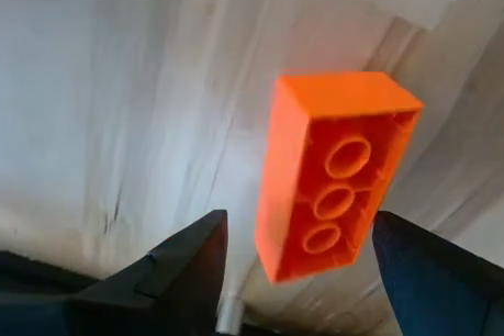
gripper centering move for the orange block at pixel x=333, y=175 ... right 0.2 inches; up 0.9 inches
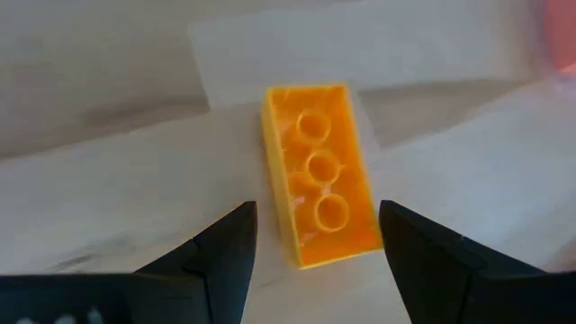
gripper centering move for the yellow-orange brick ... left 0.0 inches; up 0.4 inches
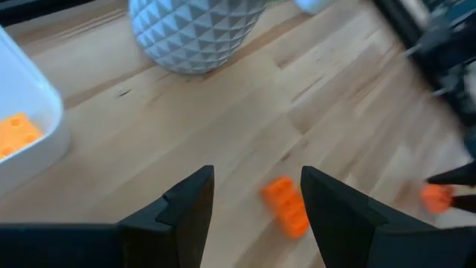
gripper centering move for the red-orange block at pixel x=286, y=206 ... right 1.7 inches; down 4.4 inches
